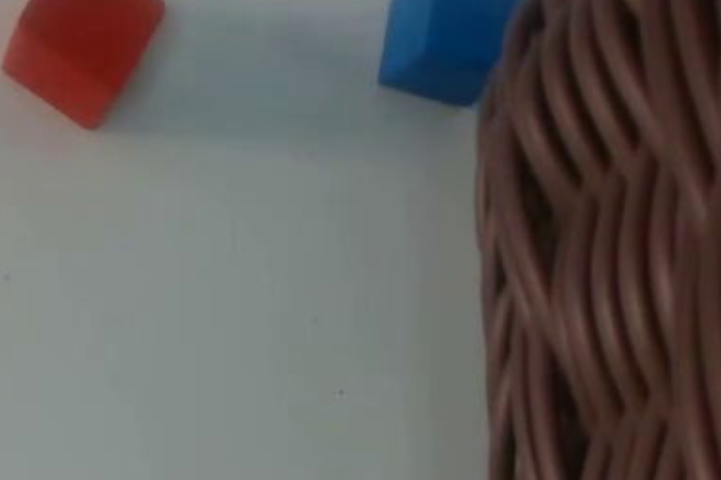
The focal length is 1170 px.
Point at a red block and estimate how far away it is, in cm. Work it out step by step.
Position in the image: (83, 29)
Edge pixels: (30, 0), (135, 67)
Span in pixels = √((135 − 30)² + (67 − 0)²) = 125 px
Real span ≈ 3.0 cm
Depth = focal length × real span ÷ span in pixels = 1170 × 3.0 ÷ 125 = 28.1 cm
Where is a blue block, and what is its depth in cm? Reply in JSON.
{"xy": [449, 29], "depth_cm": 32.5}
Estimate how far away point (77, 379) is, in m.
0.307
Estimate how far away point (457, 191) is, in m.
0.354
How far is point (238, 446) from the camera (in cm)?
31.9
